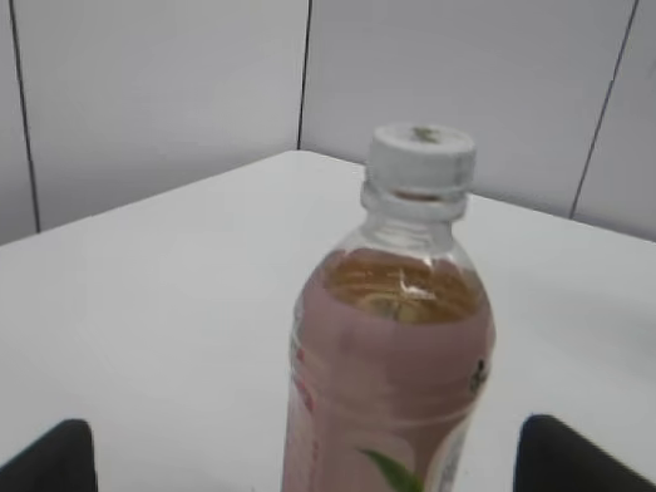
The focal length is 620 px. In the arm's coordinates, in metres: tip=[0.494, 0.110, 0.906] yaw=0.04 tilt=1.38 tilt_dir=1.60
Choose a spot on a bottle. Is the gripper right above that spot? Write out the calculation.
Bottle: pixel (386, 416)
Where the gripper would land: below the image
Gap right in the image ~ 0.027 m
Gap up in the image ~ 0.047 m
Image right, in the arm's axes = (cos(yaw), sin(yaw)) = (cos(0.04), sin(0.04)) = (0.999, 0.040)
Image up, in the arm's axes = (-sin(yaw), cos(yaw)) = (-0.040, 0.999)
Move = gap right * image right + gap up * image up = 0.027 * (0.999, 0.040) + 0.047 * (-0.040, 0.999) = (0.025, 0.048) m
New position = tip + move = (0.494, 0.110) + (0.025, 0.048) = (0.519, 0.158) m
Distance to move = sqrt(0.025**2 + 0.048**2) = 0.054 m
Lined up (within 0.02 m)? 0.054 >= 0.02, so no
